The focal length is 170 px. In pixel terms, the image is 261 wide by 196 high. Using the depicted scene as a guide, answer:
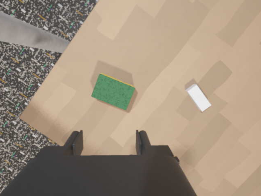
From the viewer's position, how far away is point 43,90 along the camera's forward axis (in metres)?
0.435

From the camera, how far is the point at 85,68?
428 millimetres

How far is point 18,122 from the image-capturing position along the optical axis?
126.1 centimetres

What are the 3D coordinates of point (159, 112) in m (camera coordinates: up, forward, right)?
(-0.039, 0.456, 0.076)

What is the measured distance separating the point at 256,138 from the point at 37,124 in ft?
1.914

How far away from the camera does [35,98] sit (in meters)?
0.438

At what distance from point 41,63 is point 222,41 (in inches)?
44.98

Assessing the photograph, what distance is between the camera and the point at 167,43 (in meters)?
0.424

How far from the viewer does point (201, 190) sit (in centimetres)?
50.2

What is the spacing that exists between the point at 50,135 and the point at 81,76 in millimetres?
180

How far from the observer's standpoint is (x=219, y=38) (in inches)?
16.78

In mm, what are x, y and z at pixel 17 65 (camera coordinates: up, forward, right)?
(226, 1187, -789)

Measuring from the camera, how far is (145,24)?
414mm

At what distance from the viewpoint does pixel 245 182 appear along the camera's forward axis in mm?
502

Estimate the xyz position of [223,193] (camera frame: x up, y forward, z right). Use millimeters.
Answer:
(-274, 507, 266)

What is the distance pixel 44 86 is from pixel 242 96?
505mm

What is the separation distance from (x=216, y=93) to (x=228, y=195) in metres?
0.304
